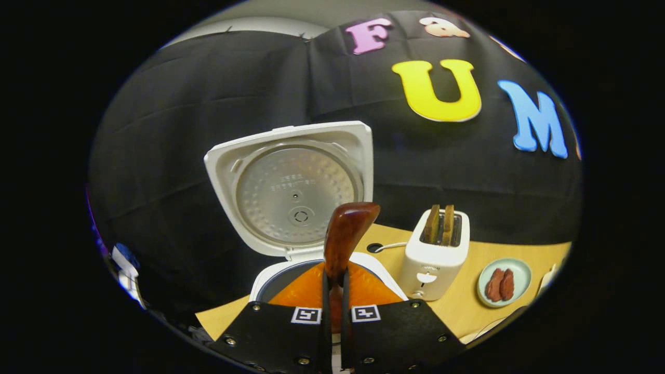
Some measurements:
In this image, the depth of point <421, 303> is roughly 2.4in.
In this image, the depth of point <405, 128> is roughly 22.4in.
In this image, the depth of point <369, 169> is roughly 9.2in.
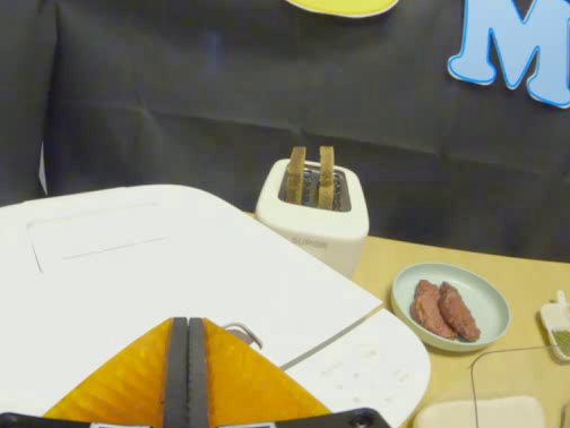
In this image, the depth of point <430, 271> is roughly 24.0in.
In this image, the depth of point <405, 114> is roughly 27.7in.
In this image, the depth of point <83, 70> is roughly 28.8in.
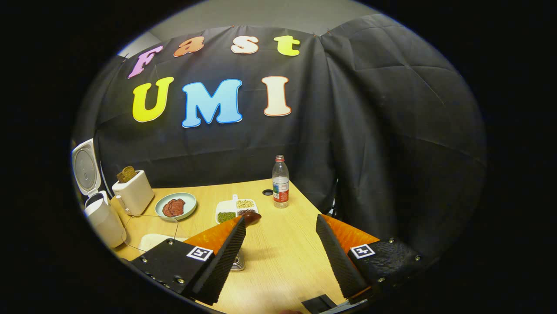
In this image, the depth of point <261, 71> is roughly 27.7in.
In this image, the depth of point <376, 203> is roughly 21.5in.
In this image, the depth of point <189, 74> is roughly 22.5in.
